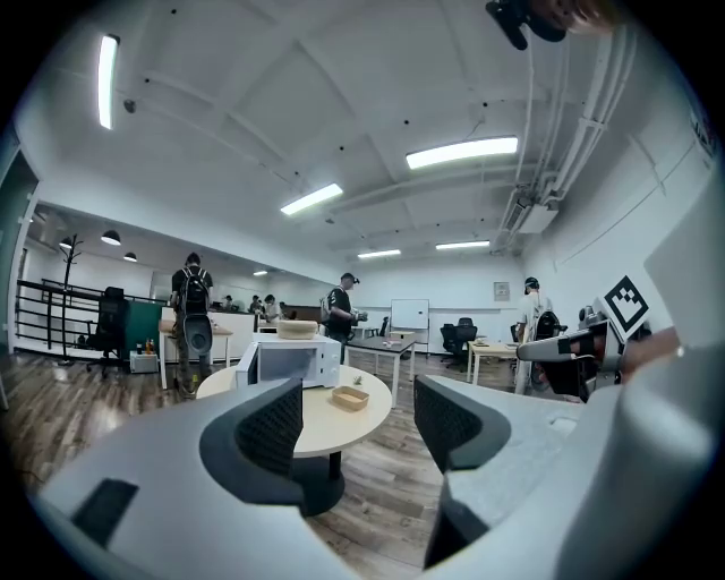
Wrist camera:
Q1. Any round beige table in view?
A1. Yes.

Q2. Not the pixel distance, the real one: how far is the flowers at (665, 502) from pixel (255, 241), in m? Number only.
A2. Not in view.

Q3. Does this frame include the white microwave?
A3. Yes.

